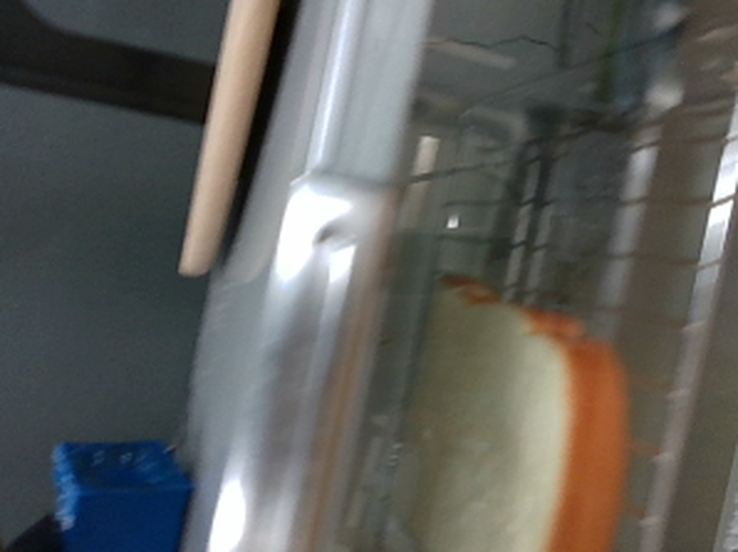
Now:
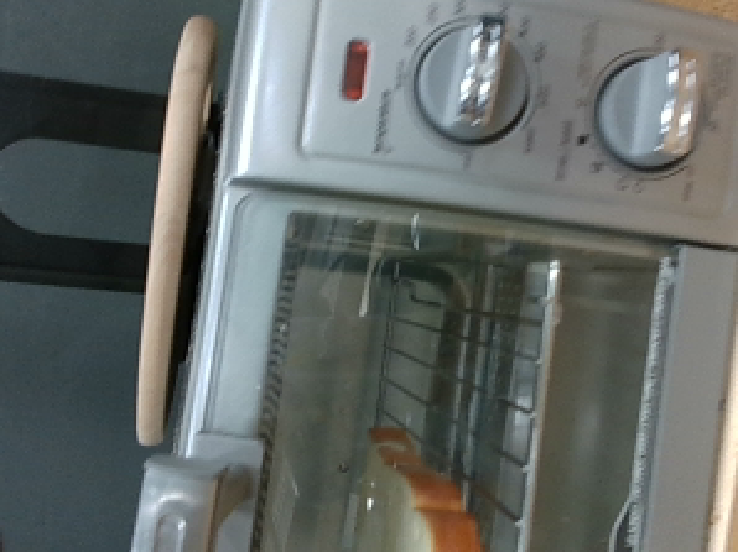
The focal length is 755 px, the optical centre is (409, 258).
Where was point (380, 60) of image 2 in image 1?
out of view
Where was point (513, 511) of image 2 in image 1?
[674, 319]
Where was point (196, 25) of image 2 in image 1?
out of view
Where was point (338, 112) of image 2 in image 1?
out of view
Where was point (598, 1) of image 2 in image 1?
out of view
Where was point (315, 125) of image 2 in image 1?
out of view
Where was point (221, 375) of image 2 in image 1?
[353, 118]
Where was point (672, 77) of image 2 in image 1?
out of view
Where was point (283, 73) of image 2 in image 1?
out of view
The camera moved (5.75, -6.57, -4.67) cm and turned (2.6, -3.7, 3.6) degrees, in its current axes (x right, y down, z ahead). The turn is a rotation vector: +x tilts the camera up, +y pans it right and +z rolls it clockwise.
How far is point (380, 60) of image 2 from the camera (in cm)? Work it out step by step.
Match in image 1: out of view, so can't triangulate
Depth by eye ≈ 24.8 cm
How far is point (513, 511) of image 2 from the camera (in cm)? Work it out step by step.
Match in image 1: (674, 319)
Lens distortion: small
Corrected for the turn = (674, 319) rotated by (-2.6, 3.7, -3.6) degrees = (736, 337)
Disparity in x = 736 - 513 = 223 px
Pixels from centre = 736 - 409 = 327 px
Depth = (focal length * move right - pixels from centre * move ahead) / disparity = (755 * 5.75 - 327 * (-4.67)) / 223 = (4341.25 - (-1527.09)) / 223 = 5868.34 / 223 = 26.3 cm
